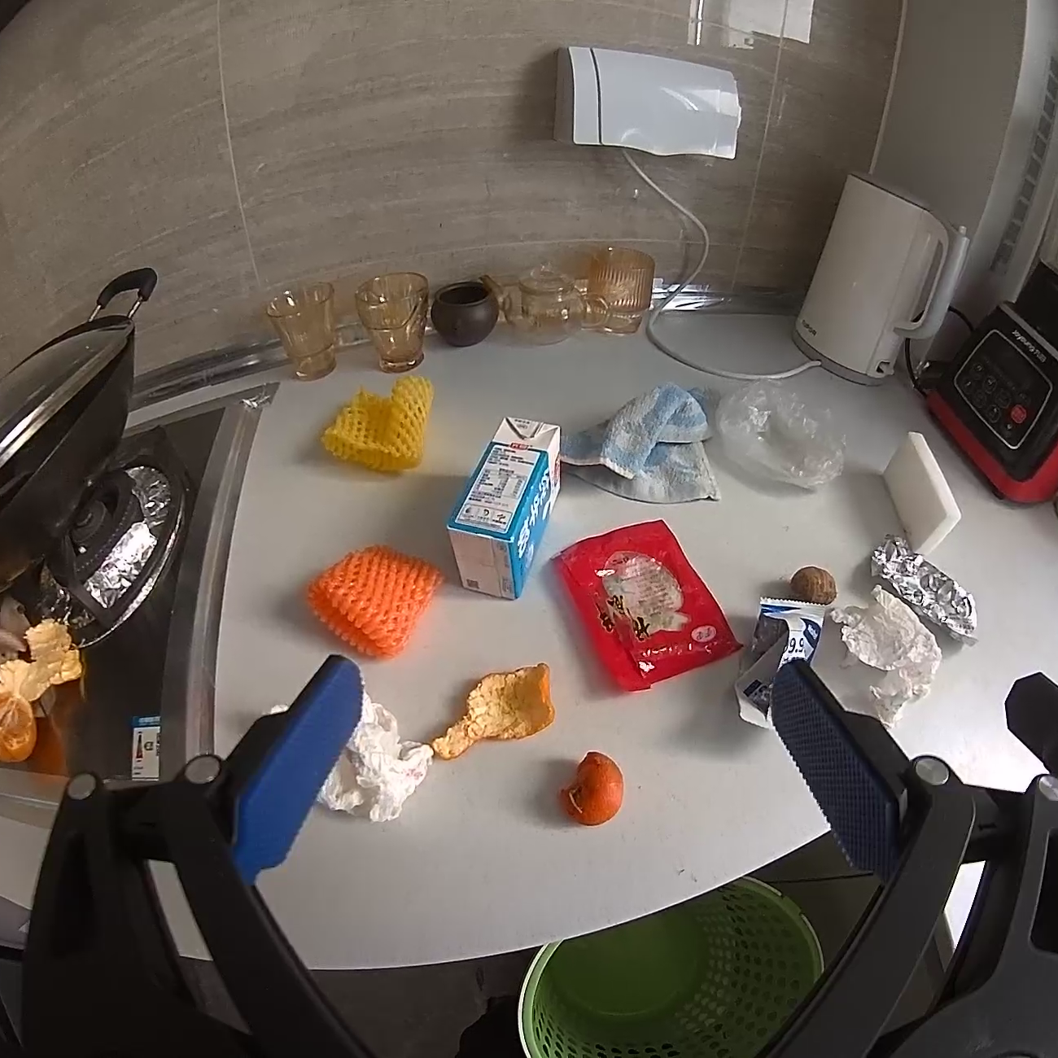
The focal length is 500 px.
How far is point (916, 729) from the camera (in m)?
0.27
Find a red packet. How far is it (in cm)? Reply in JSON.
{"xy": [644, 601], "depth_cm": 32.5}
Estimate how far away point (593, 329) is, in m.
0.54
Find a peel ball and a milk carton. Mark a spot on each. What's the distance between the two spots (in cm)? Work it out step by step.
Peel ball: at (594, 786), depth ≈ 23.0 cm
Milk carton: at (503, 518), depth ≈ 28.4 cm
Gap in the image plane ≈ 14.5 cm
Depth gap = 28.4 - 23.0 = 5.4 cm
Straight-line distance = √(gap in the image plane² + depth gap²) = √(14.5² + 5.4²) = 15.5 cm
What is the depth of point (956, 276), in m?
0.35
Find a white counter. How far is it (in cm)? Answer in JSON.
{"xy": [491, 861], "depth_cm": 22.0}
